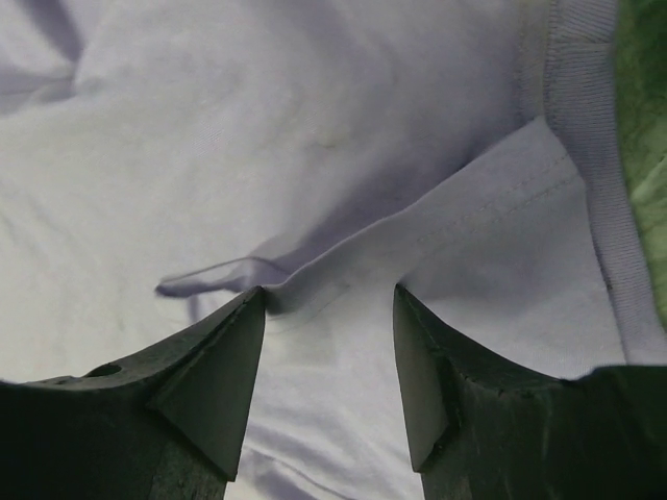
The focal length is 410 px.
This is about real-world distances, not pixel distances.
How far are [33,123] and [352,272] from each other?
14.0 cm

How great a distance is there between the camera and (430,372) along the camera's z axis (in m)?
0.082

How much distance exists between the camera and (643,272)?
0.433 ft

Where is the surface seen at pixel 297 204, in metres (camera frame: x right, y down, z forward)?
(-0.017, -0.016, 0.155)

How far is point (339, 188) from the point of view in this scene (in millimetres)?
147

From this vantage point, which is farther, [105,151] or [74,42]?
[105,151]

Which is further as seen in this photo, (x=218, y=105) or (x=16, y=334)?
(x=16, y=334)

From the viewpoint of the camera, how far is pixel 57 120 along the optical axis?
6.22 inches

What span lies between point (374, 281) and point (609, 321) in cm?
8.4

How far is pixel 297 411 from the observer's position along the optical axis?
0.217 metres

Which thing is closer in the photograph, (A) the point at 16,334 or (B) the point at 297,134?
(B) the point at 297,134

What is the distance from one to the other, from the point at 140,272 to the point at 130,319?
0.116 ft

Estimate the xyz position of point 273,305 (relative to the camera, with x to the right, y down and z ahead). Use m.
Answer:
(-0.029, 0.025, 0.174)

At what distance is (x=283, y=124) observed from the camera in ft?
0.461

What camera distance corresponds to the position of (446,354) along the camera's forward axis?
86 millimetres

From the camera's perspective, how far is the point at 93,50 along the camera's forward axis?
142 mm

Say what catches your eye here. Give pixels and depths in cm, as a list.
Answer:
- neckband (582, 96): 11.5 cm

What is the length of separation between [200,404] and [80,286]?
16.6 centimetres
